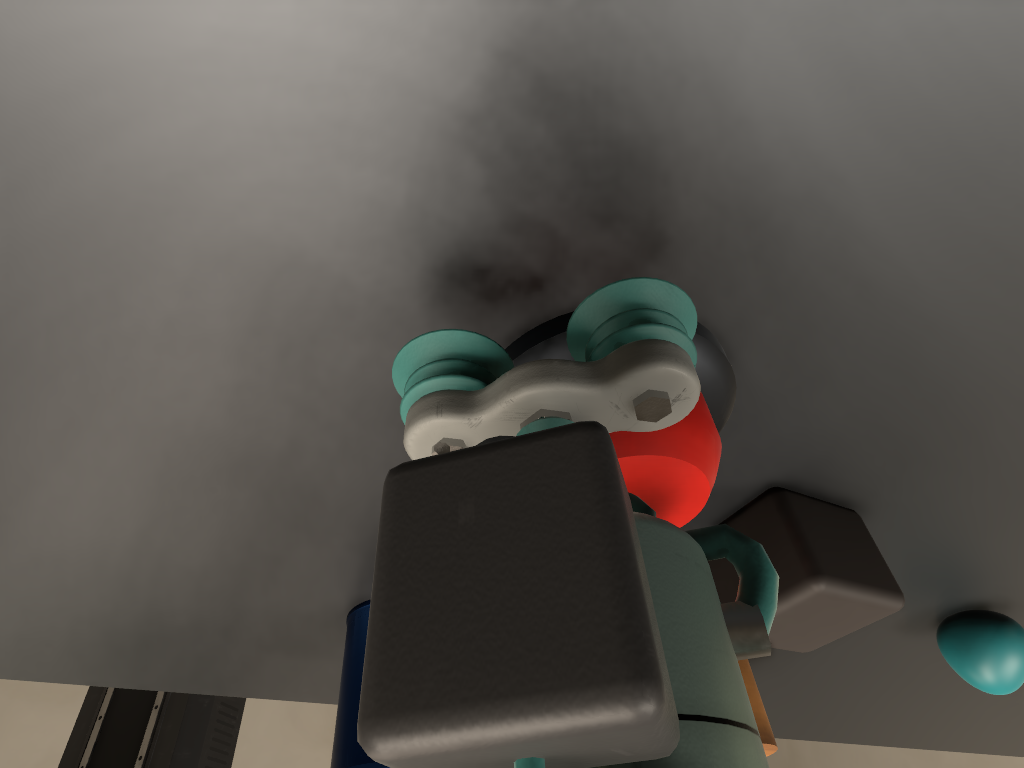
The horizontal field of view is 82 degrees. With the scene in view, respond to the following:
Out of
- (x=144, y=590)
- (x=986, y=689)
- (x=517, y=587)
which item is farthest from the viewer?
(x=986, y=689)

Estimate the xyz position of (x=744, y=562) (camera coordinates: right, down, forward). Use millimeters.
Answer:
(40, 31, 102)

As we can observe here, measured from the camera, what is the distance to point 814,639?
27.1 cm

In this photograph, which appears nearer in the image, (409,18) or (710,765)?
(710,765)

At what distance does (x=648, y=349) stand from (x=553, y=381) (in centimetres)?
2.2

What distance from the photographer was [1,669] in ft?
1.146

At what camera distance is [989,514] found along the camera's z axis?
302 mm

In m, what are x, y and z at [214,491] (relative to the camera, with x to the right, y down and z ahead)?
(-0.120, 0.043, 0.239)

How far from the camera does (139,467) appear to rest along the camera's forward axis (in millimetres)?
225

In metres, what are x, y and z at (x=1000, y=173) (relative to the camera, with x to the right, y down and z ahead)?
(0.133, -0.058, 0.162)

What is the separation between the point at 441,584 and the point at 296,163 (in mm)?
119

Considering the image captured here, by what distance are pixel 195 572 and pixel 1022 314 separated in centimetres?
35.5

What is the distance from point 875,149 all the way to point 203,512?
269mm

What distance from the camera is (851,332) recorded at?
20.2 cm

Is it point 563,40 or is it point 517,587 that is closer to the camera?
point 517,587

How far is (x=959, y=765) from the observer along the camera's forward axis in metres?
2.427

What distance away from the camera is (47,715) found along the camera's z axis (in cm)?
220.2

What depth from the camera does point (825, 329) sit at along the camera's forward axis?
0.655 ft

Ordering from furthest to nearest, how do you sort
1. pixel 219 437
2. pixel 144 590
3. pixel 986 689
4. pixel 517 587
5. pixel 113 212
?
1. pixel 986 689
2. pixel 144 590
3. pixel 219 437
4. pixel 113 212
5. pixel 517 587

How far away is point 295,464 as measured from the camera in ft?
0.757

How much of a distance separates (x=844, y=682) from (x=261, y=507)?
49.5cm

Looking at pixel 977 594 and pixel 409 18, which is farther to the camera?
pixel 977 594

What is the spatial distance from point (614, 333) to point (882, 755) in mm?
3477
